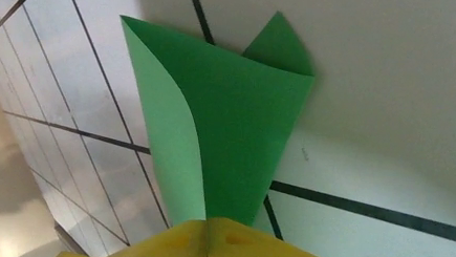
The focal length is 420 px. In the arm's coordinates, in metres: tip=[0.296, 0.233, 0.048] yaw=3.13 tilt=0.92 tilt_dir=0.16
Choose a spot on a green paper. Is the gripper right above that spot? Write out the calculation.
Green paper: pixel (221, 109)
Spot straight below the gripper: (312, 167)
Error right in the image ≈ -0.016 m
Error up in the image ≈ 0.018 m
Image right, in the arm's axes = (cos(yaw), sin(yaw)) = (cos(3.13), sin(3.13)) = (-1.000, 0.012)
Image up, in the arm's axes = (-sin(yaw), cos(yaw)) = (-0.012, -1.000)
Move = error right × image right + error up × image up = -0.016 × (-1.000, 0.012) + 0.018 × (-0.012, -1.000) = (0.016, -0.018) m
New position = tip + move = (0.296, 0.233) + (0.016, -0.018) = (0.312, 0.215) m
Distance to move = √(0.016² + (-0.018)²) = 0.024 m
Lined up (within 0.02 m)? 0.024 ≥ 0.02, so no
